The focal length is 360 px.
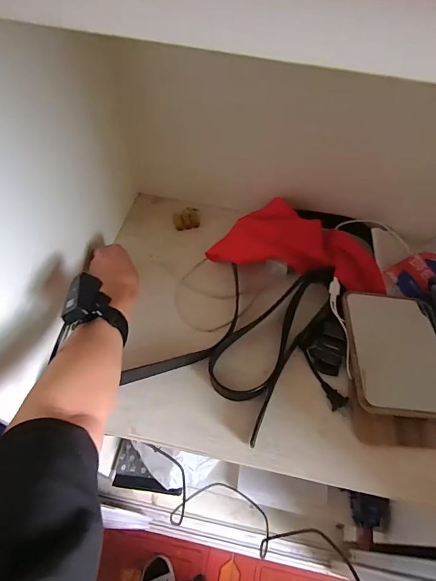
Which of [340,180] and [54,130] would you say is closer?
[54,130]

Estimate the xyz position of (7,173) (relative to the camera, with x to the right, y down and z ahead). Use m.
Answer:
(-0.258, -0.144, 0.451)

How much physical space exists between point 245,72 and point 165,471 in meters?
0.837

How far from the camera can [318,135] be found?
0.686 meters

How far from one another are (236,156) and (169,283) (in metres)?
0.296

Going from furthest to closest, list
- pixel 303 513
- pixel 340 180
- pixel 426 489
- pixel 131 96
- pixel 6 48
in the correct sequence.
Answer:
pixel 303 513 → pixel 340 180 → pixel 131 96 → pixel 426 489 → pixel 6 48

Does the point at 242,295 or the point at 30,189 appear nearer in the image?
the point at 30,189

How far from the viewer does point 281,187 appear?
748 millimetres

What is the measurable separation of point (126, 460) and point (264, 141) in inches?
32.51

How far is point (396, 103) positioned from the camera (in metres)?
0.609

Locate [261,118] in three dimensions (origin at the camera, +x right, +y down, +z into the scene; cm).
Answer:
(8.3, -32.5, 67.4)

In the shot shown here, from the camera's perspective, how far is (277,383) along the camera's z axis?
53.4 centimetres

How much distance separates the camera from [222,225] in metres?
0.737

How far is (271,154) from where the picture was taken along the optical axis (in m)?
0.717

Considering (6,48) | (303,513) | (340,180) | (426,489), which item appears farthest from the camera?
(303,513)

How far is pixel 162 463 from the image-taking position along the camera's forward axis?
83.9cm

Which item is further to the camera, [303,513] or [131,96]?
[303,513]

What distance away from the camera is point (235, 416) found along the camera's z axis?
1.709 ft

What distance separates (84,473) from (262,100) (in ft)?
2.112

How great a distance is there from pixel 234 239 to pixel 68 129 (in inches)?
11.97

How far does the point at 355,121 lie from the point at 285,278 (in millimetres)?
319

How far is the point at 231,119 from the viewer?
0.669 m

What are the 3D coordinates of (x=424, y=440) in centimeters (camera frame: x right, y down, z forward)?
(29.0, 21.1, 48.8)
